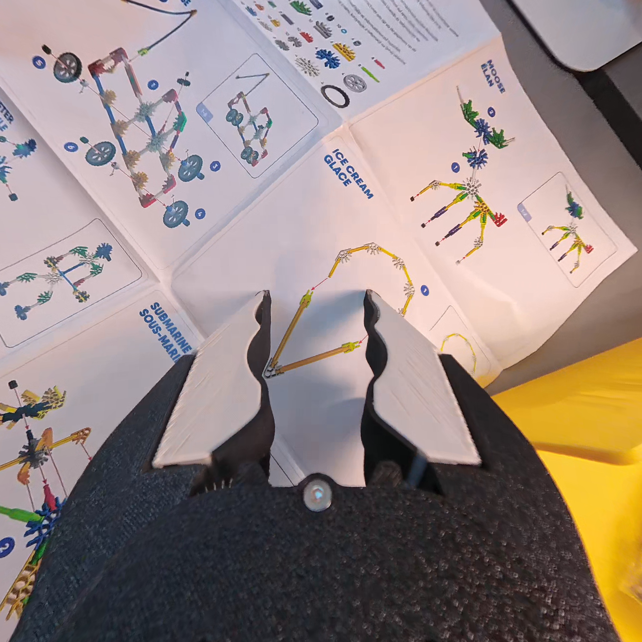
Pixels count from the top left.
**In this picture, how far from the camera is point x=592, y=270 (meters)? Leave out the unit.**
0.198

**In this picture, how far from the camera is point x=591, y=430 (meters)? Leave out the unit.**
0.094

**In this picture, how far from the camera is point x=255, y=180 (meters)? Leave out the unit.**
0.178

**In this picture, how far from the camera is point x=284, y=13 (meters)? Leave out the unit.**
0.196

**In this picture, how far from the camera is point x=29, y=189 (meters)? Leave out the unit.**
0.161

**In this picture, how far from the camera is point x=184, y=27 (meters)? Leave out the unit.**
0.185

